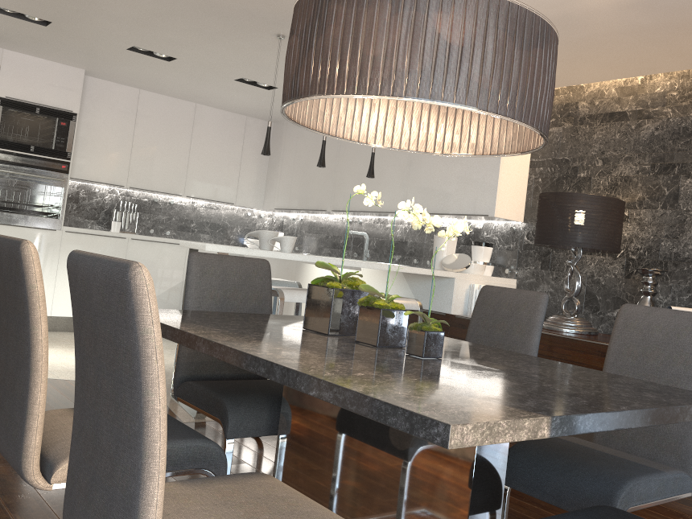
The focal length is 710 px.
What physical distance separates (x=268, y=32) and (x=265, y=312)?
2614mm

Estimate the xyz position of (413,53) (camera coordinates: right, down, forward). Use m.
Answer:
(0.17, -0.51, 1.72)

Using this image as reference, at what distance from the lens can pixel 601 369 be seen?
4.16m

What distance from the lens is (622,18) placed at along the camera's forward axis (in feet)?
12.3

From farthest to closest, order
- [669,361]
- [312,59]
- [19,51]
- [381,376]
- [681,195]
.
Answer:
[19,51], [681,195], [669,361], [312,59], [381,376]

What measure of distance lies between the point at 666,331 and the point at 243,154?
6484mm

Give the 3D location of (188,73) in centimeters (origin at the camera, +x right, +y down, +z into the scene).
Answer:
(-141, -168, 651)

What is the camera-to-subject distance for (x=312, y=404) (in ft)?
7.46

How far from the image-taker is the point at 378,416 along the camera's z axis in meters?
1.29

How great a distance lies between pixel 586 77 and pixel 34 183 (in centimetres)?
497

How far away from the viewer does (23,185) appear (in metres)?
6.73

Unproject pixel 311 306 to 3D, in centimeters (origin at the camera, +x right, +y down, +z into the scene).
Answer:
(-11, 15, 233)

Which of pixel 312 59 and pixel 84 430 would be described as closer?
pixel 84 430

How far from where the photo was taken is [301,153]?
7.86 m

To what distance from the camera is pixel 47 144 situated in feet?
22.4

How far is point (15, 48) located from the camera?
21.2ft

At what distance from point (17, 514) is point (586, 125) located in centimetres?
440

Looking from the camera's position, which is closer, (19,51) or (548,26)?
(548,26)

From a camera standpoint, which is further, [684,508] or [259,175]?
[259,175]

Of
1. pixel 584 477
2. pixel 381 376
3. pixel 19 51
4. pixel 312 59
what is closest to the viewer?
pixel 381 376

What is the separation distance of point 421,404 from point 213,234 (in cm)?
738

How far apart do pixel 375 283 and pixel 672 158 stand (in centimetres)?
257

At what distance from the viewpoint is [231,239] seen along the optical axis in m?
8.59
